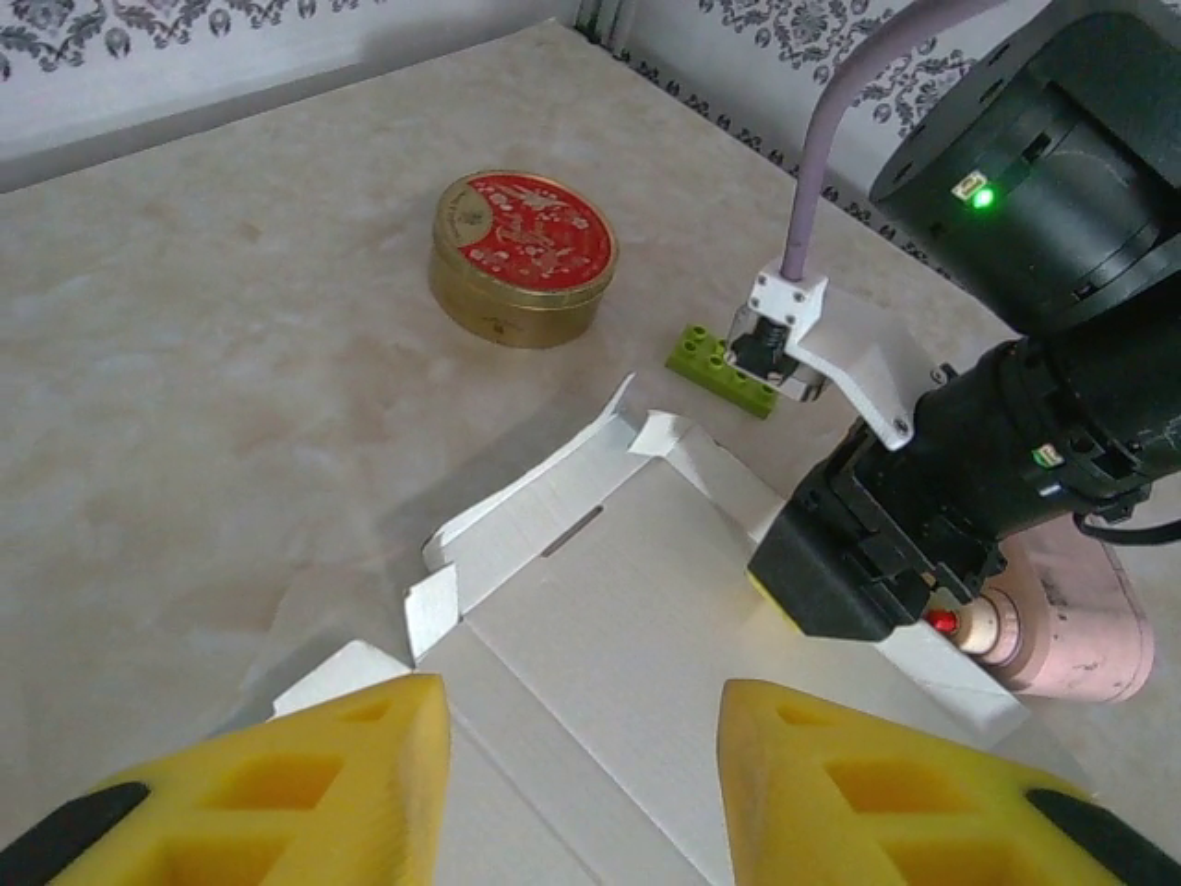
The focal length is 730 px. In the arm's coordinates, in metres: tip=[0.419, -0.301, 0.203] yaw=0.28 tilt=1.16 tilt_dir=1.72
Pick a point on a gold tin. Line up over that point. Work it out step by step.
Gold tin: pixel (523, 257)
Where the gripper would land: below the picture
Gap right in the picture ≈ 0.006 m
Gap up in the picture ≈ 0.274 m
Picture right, in the arm's axes = (cos(yaw), sin(yaw)) = (cos(0.28), sin(0.28)) = (0.961, 0.276)
Picture up, in the arm's axes = (-sin(yaw), cos(yaw)) = (-0.276, 0.961)
Move = gap right × picture right + gap up × picture up = 0.006 × (0.961, 0.276) + 0.274 × (-0.276, 0.961) = (-0.070, 0.265) m
New position = tip + move = (0.419, -0.301) + (-0.070, 0.265) = (0.349, -0.036) m
Distance to move = √((-0.070)² + 0.265²) = 0.274 m
Lined up to begin with (within 0.02 m)? 0.274 ≥ 0.02, so no
